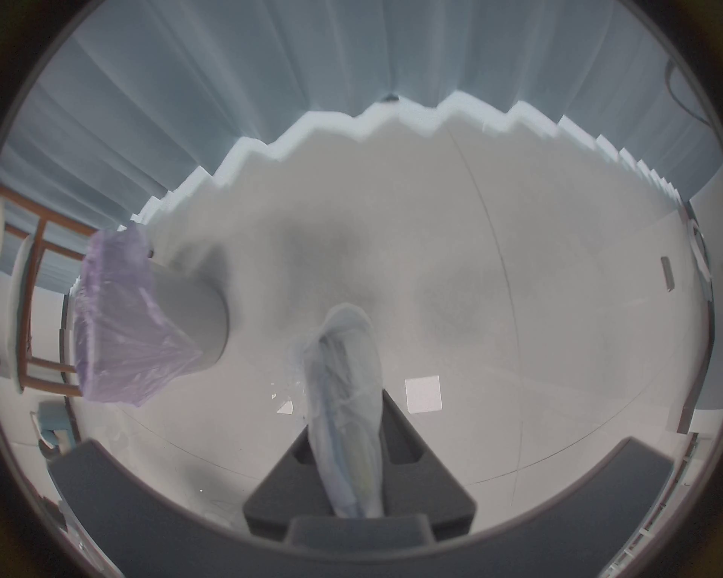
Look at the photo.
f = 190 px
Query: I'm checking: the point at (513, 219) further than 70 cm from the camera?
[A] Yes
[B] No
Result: [B]
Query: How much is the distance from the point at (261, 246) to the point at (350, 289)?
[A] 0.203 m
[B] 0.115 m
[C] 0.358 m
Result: [A]
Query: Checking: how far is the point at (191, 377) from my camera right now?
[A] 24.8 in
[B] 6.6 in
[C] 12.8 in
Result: [C]
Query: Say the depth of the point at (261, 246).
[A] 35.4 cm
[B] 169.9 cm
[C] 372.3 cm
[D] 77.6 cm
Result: [A]
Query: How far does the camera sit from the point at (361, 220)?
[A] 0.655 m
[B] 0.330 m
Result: [B]
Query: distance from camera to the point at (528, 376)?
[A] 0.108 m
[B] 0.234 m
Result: [B]
